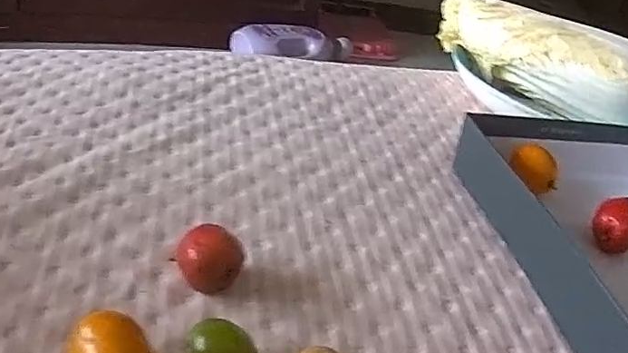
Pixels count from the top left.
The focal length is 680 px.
Is the red fruit near [209, 259] too wide for gripper fingers that max out at 6.1 cm? (yes/no) Answer: no
Which horizontal direction should the long grey box near [545, 259] be moved so that it is in the centre of the image, not off to one side? Answer: left
Which way must the long grey box near [545, 259] move to reach the red fruit near [209, 259], left or right? Answer: left
